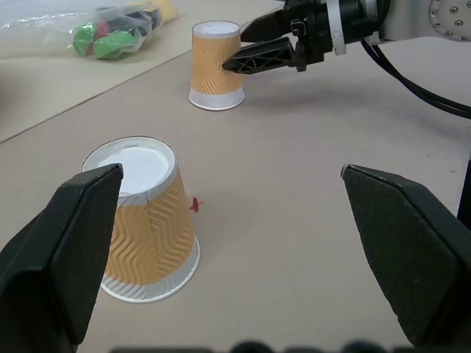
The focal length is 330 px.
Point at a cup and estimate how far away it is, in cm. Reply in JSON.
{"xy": [153, 253], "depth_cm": 18.3}
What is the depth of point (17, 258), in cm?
6.0
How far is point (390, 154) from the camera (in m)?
0.303
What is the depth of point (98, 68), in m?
0.462
